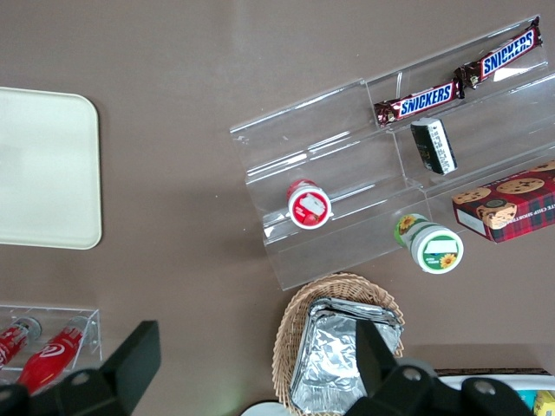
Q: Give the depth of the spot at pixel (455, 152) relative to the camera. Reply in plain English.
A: Approximately 56.2cm.
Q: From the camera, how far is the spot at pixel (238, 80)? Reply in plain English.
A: Roughly 53.4cm from the viewpoint.
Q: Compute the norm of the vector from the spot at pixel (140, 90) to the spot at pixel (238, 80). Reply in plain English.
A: I'd say 15.2cm.
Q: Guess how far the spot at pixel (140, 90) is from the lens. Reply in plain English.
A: Around 53.5cm.
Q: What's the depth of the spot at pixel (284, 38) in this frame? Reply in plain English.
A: It's 52.1cm away.
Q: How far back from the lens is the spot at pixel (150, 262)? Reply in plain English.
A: 60.6cm.
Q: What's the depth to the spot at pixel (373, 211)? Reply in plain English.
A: It's about 57.7cm away.
